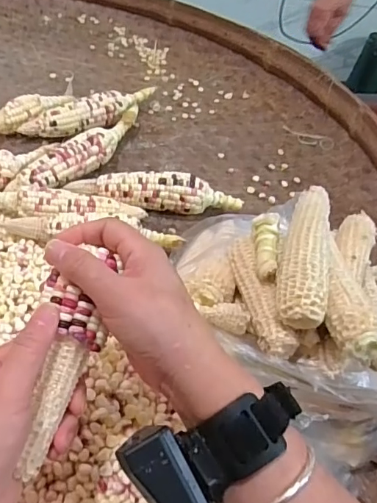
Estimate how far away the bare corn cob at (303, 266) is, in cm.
40.0
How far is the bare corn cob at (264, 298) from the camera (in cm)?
40.3
